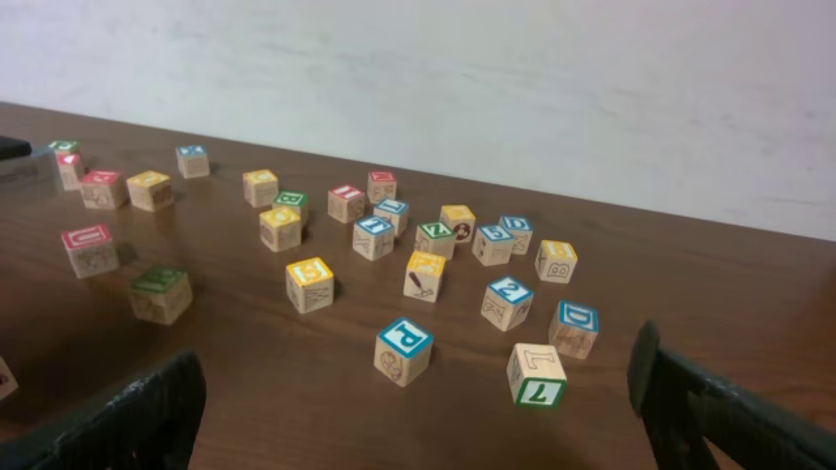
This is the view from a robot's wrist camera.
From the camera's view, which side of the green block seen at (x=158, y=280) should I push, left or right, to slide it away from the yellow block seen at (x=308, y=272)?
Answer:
Right
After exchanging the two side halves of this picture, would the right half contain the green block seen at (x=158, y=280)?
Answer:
Yes
